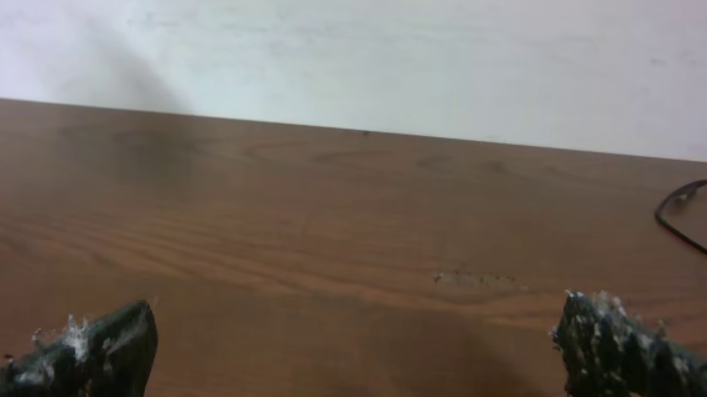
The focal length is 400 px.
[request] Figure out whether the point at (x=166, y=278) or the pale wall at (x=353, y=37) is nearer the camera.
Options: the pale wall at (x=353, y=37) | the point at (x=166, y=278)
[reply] the point at (x=166, y=278)
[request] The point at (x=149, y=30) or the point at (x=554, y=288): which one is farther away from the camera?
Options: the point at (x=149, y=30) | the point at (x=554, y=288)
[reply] the point at (x=149, y=30)
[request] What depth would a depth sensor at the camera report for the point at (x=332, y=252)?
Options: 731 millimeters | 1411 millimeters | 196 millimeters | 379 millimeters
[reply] 379 millimeters
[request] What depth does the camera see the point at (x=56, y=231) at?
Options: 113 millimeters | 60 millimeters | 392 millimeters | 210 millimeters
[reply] 392 millimeters
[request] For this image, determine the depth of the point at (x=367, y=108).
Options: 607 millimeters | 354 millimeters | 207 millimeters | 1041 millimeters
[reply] 607 millimeters
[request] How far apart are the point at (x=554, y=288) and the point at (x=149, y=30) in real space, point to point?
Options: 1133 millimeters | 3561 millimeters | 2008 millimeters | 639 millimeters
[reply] 639 millimeters
